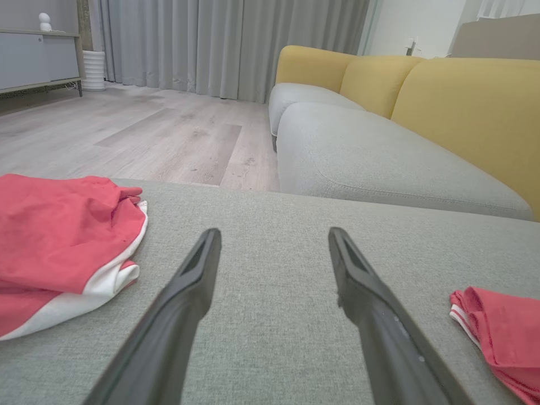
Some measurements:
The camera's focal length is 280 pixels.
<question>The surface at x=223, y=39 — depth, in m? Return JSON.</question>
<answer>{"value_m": 3.225}</answer>
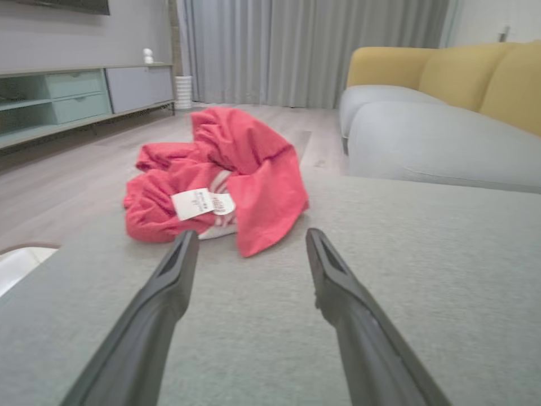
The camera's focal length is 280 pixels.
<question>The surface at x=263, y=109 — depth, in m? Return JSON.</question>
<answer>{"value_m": 3.376}</answer>
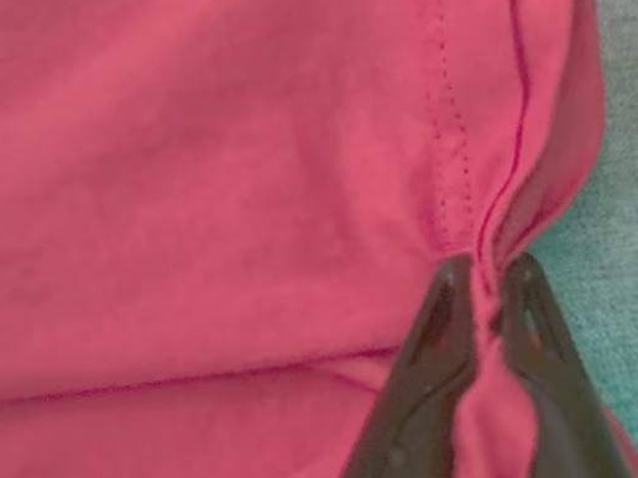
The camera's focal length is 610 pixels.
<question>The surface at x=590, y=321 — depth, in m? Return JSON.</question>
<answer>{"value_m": 0.093}</answer>
